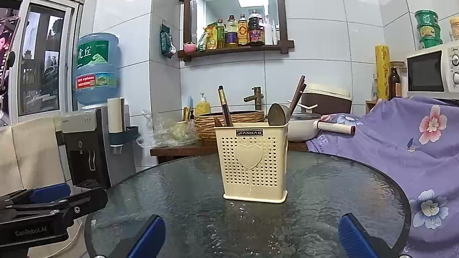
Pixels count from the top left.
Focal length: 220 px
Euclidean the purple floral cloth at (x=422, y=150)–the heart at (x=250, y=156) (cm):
68.7
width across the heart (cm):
5.4
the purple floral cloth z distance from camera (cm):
63.3
